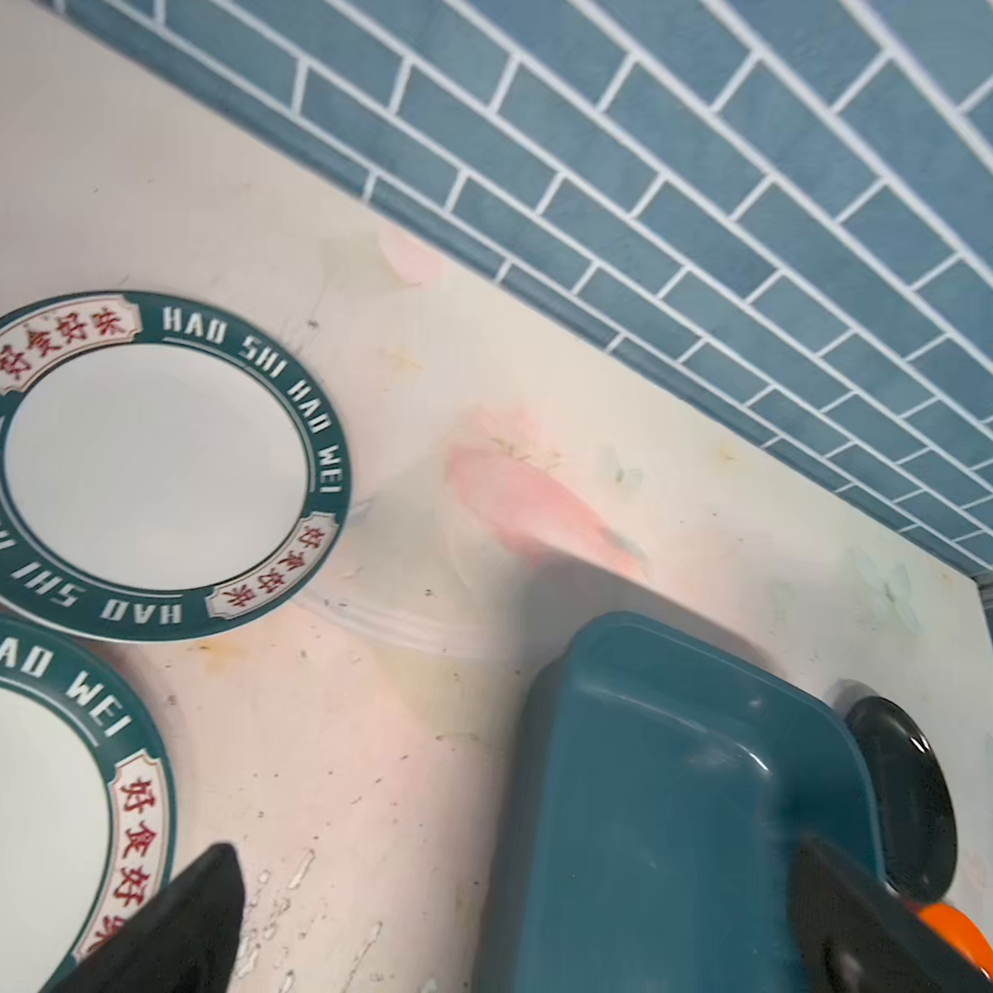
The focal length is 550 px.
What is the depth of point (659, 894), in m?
0.341
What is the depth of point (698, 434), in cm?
53.8
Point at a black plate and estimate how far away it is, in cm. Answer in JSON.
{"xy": [907, 774], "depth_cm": 49.7}
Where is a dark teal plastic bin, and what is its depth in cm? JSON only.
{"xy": [680, 763], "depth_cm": 38.3}
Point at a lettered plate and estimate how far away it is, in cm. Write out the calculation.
Position in the image: (129, 443)
Endpoints: (131, 292), (131, 640)
Size in the image = 640 - 292 = 348 px
Physical size ~ 17.8 cm
Depth = focal length * physical size / size in the image = 550 * 17.8 / 348 = 28.1 cm
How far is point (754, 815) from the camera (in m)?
0.399
